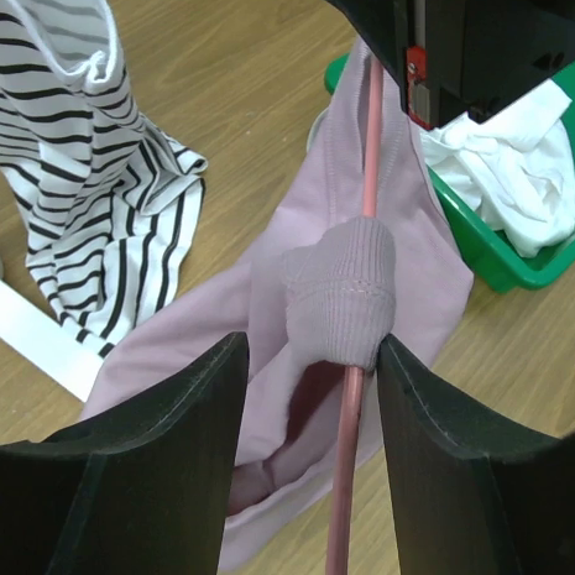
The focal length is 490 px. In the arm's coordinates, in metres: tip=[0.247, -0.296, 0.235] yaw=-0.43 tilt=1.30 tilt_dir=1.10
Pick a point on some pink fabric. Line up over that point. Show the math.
Pink fabric: at (313, 289)
Going straight down, the gripper lands at: (308, 353)
Offset right in the picture ~ 0.001 m
Offset up in the picture ~ 0.021 m
Picture right, in the arm's axes = (cos(yaw), sin(yaw)) = (cos(-0.43), sin(-0.43)) = (0.909, -0.417)
Picture up, in the arm's axes = (-sin(yaw), cos(yaw)) = (0.417, 0.909)
Move = offset right * picture right + offset up * picture up = 0.001 * (0.909, -0.417) + 0.021 * (0.417, 0.909) = (0.010, 0.019) m
Target = tip + move = (0.247, -0.296) + (0.010, 0.019) = (0.257, -0.277) m
Length of the move = sqrt(0.010**2 + 0.019**2) = 0.021 m
Already lined up (within 0.02 m)? 0.021 >= 0.02, so no
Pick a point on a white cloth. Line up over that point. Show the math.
White cloth: at (508, 166)
Going straight down, the gripper lands at: (308, 353)
Offset right in the picture ~ 0.186 m
Offset up in the picture ~ 0.222 m
Picture right, in the arm's axes = (cos(yaw), sin(yaw)) = (cos(-0.43), sin(-0.43)) = (0.909, -0.417)
Picture up, in the arm's axes = (-sin(yaw), cos(yaw)) = (0.417, 0.909)
Move = offset right * picture right + offset up * picture up = 0.186 * (0.909, -0.417) + 0.222 * (0.417, 0.909) = (0.262, 0.124) m
Target = tip + move = (0.247, -0.296) + (0.262, 0.124) = (0.509, -0.172) m
Length of the move = sqrt(0.262**2 + 0.124**2) = 0.290 m
Already lined up (within 0.02 m)? 0.290 >= 0.02, so no
